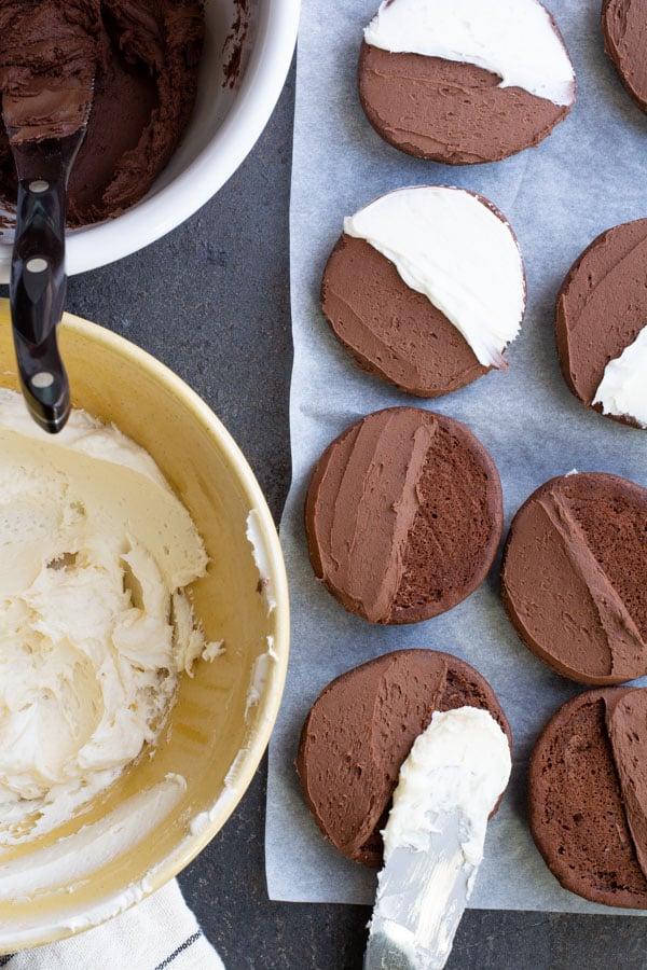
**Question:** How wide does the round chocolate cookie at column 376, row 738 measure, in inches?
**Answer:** Roughly 3.6 inches.

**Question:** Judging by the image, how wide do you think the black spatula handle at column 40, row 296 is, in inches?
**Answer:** Roughly 0.7 inches.

